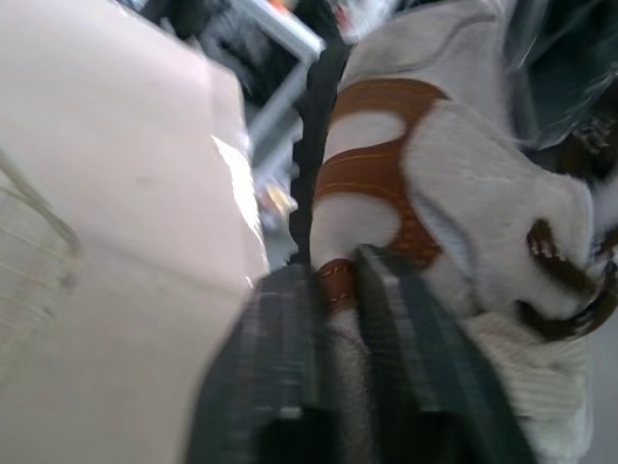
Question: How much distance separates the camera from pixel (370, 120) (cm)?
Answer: 11.1 cm

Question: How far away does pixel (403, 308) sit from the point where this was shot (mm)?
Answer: 71 mm

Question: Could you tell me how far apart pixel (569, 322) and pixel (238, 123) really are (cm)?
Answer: 49.7 cm

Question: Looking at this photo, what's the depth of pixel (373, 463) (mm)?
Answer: 68 mm

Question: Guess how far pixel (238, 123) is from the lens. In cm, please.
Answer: 55.1 cm

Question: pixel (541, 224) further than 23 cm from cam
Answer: no

